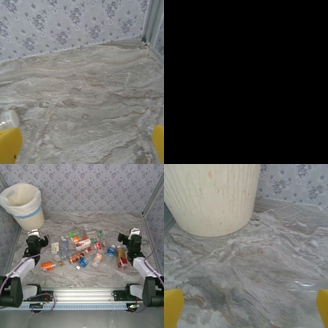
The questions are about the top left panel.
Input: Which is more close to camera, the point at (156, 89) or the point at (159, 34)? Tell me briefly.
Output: Going with the point at (156, 89).
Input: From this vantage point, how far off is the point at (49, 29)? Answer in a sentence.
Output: The point at (49, 29) sits about 43.6 centimeters away.
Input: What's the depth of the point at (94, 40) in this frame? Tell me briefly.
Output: Close to 48.7 centimeters.
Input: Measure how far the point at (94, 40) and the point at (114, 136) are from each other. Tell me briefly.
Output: Roughly 35.0 centimeters in a straight line.
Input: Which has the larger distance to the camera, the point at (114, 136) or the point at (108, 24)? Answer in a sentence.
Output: The point at (108, 24) is further away.
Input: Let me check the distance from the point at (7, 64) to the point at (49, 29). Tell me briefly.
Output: Around 18.5 centimeters.
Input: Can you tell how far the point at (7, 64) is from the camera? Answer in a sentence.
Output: The point at (7, 64) sits about 45.2 centimeters away.
